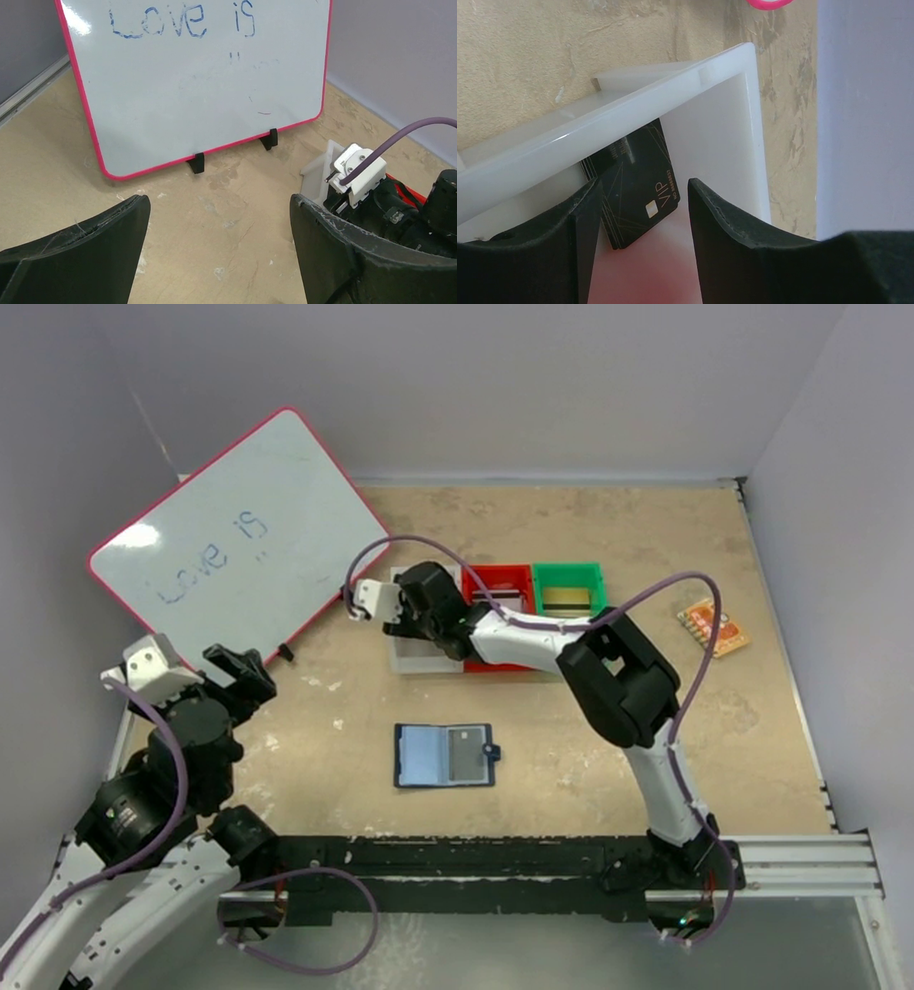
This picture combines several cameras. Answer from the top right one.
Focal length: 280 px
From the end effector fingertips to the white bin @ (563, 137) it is 8 cm.
